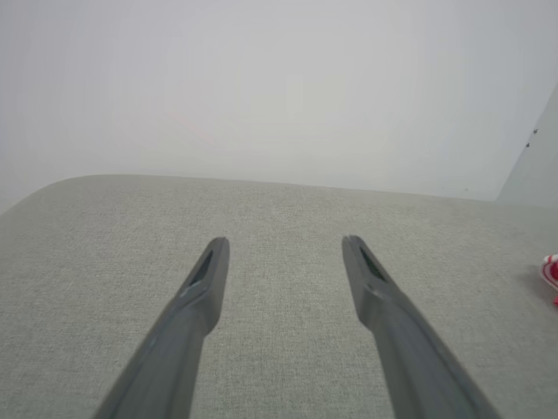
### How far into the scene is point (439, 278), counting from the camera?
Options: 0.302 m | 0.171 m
0.302 m

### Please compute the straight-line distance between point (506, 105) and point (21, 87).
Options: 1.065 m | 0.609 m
1.065 m

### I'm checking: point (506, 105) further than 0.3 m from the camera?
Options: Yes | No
Yes

